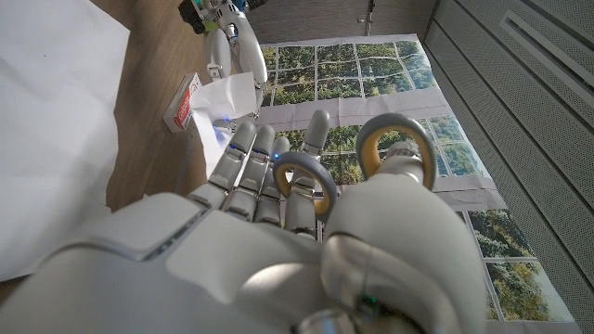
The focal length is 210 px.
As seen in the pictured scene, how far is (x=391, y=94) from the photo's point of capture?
84.1 centimetres

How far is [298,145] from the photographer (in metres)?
0.765

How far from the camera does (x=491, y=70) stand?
4.395ft

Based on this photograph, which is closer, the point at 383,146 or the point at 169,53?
the point at 169,53

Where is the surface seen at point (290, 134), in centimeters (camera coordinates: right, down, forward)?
(-4.1, -13.9, 79.7)

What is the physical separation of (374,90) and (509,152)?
1.041 meters

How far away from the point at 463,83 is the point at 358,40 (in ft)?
3.464

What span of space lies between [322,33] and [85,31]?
2040 millimetres

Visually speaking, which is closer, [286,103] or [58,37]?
[58,37]

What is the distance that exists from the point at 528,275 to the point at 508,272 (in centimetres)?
3.9

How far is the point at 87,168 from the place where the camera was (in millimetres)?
215

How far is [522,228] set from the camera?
1.187 m

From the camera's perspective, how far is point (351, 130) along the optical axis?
768mm

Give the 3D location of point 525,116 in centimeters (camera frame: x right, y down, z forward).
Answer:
(125.5, -29.7, 115.1)

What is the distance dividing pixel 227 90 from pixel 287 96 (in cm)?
70.1

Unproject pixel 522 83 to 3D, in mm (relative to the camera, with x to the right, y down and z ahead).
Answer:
(1250, -475, 1166)

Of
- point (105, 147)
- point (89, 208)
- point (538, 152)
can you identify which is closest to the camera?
point (89, 208)

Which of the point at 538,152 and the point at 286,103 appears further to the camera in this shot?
the point at 538,152

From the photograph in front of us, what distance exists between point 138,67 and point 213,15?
0.144 meters

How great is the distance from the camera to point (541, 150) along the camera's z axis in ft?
3.559

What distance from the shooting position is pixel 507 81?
1.242m

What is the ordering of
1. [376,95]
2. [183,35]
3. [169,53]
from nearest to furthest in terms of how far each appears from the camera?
[169,53], [183,35], [376,95]

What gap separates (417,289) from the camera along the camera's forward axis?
4.7cm
